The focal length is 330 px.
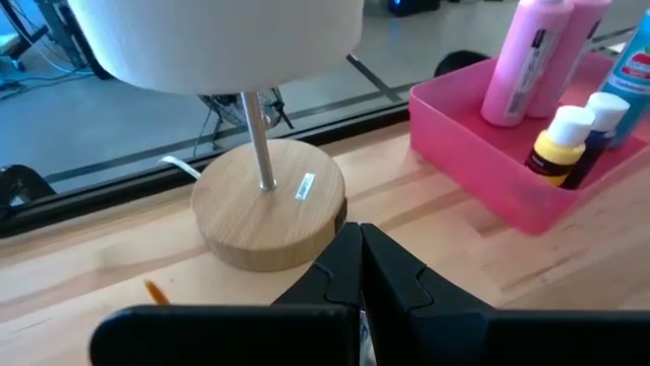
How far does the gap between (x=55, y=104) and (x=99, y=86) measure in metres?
0.286

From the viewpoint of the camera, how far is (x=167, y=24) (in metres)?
0.130

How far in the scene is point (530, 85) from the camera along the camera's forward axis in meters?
0.363

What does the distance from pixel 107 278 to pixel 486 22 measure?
11.691 ft

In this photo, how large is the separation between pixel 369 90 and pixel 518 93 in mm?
1939

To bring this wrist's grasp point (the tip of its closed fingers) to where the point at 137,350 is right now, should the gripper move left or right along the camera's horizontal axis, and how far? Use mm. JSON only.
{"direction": "left", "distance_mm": 31}

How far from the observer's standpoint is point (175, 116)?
201.8 centimetres

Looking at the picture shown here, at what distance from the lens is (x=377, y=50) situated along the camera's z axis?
8.718 feet

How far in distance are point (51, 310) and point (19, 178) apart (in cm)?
15.9

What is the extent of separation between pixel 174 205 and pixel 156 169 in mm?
48

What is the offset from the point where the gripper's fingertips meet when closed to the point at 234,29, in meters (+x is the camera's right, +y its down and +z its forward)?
(-0.048, -0.082, 0.023)

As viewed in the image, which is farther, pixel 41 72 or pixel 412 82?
pixel 41 72

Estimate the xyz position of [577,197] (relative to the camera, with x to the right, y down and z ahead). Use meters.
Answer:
(0.193, 0.009, 0.251)

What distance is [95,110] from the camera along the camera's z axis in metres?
2.063

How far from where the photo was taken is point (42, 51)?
2701mm

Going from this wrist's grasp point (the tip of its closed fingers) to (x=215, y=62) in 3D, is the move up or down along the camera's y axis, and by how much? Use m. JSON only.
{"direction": "up", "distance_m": 0.072}

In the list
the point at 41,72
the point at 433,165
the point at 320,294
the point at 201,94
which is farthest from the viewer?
the point at 41,72

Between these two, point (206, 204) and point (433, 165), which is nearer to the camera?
point (206, 204)

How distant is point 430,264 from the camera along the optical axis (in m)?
0.277

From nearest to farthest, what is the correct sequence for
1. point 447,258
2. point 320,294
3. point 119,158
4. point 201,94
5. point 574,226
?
1. point 320,294
2. point 201,94
3. point 447,258
4. point 574,226
5. point 119,158

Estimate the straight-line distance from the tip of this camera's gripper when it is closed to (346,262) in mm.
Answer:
35

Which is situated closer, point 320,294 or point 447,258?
point 320,294

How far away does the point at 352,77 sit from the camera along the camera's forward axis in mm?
2365

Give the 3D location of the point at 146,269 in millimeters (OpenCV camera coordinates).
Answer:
(-153, 71, 278)

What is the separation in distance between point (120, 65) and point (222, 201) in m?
0.153

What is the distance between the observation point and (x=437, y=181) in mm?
346

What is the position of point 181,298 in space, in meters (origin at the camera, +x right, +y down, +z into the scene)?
(-0.116, 0.089, 0.259)
